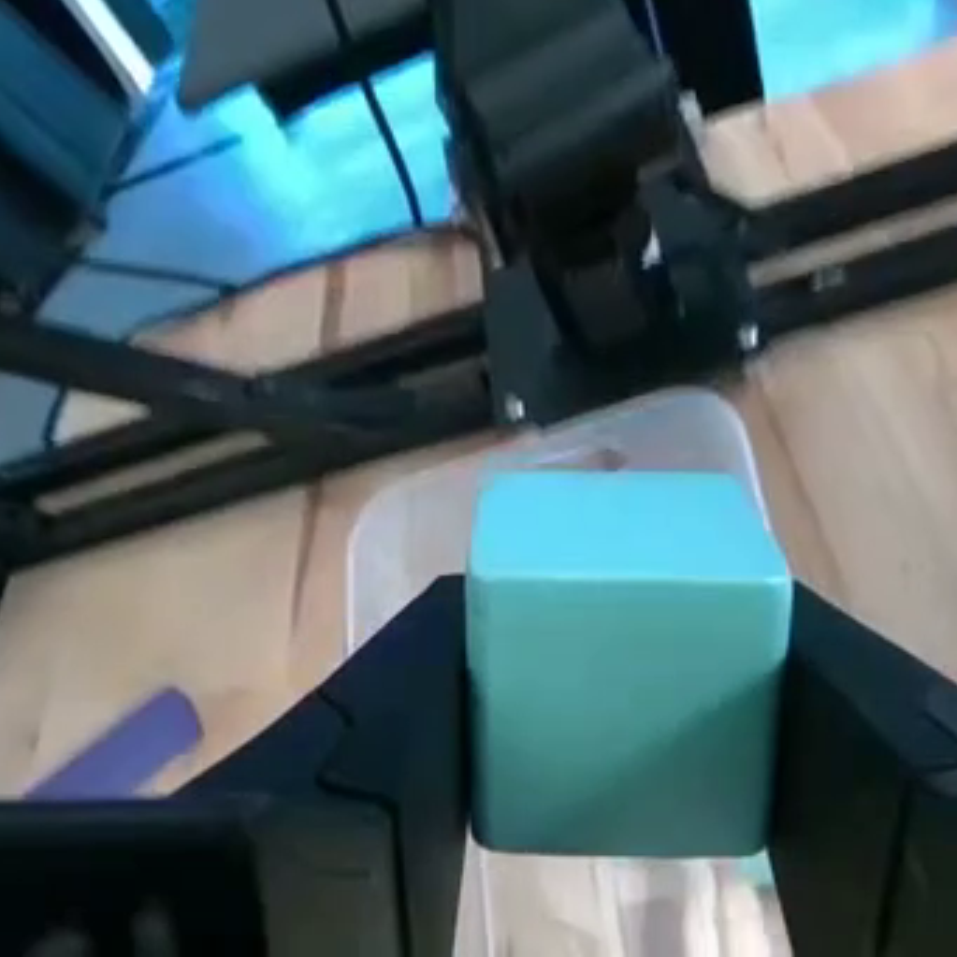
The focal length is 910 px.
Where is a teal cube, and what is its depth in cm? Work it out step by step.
Location: (627, 565)
Edges: (471, 659), (782, 668)
Span in the image = sqrt((782 - 471)^2 + (668 - 659)^2) = 311 px
Physical span ≈ 2.8 cm
Depth = focal length * physical span / span in the image = 910 * 2.8 / 311 = 8.2 cm
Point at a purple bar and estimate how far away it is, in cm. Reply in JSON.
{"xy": [152, 733], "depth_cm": 38.6}
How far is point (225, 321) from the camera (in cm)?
58.9
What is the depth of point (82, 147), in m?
2.463
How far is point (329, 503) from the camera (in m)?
0.452
